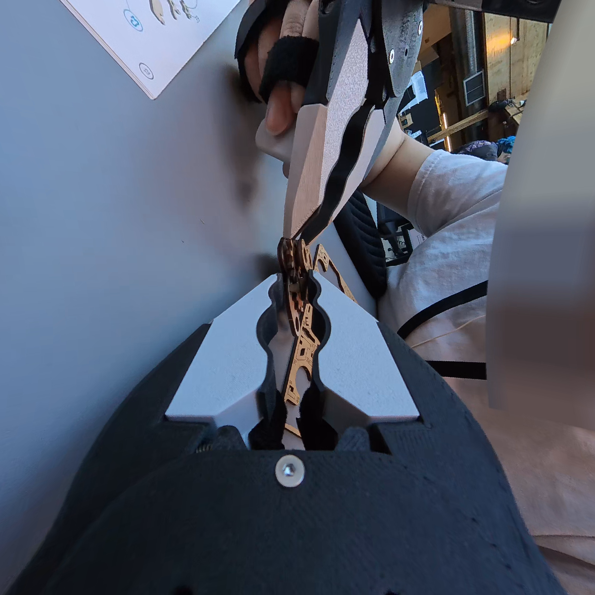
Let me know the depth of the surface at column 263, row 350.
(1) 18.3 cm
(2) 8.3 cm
2
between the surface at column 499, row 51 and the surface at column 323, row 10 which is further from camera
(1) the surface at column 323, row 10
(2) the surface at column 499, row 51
2
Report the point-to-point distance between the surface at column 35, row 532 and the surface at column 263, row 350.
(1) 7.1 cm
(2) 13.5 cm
1
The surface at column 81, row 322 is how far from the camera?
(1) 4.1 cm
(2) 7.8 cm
2
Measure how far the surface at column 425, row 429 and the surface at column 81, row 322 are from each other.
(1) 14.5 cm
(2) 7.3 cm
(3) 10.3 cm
3
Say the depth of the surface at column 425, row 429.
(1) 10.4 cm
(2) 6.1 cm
2
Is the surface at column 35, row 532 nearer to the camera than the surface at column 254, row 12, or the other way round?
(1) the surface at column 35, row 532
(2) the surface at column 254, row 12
1
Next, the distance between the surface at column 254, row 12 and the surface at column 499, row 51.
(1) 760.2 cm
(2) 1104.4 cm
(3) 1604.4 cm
1
